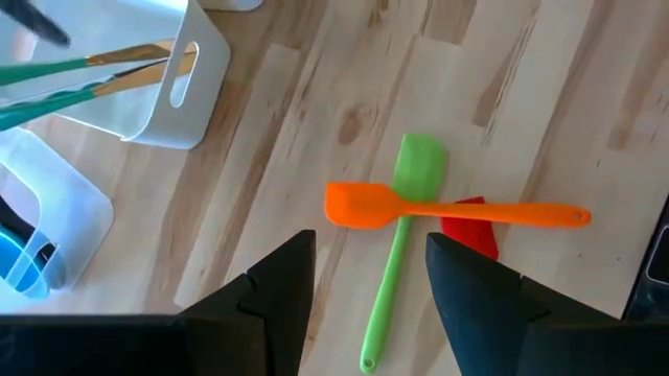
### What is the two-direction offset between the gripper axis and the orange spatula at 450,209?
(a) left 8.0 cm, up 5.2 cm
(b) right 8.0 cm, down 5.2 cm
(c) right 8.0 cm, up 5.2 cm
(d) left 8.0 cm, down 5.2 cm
b

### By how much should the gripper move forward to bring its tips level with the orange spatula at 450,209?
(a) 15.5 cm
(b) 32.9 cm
a

